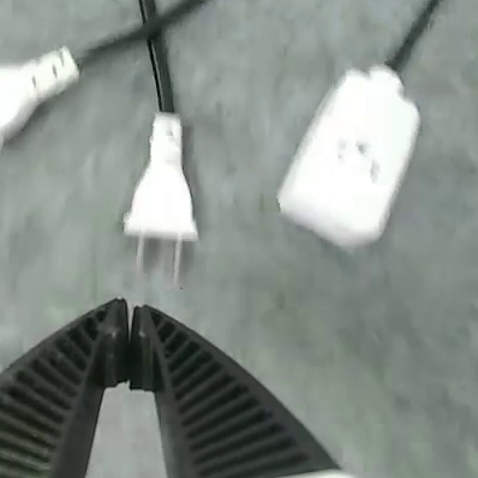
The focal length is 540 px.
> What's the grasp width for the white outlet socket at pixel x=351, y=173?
33 mm
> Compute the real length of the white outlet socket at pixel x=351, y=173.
62 mm
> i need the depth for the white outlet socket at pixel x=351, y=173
170 mm
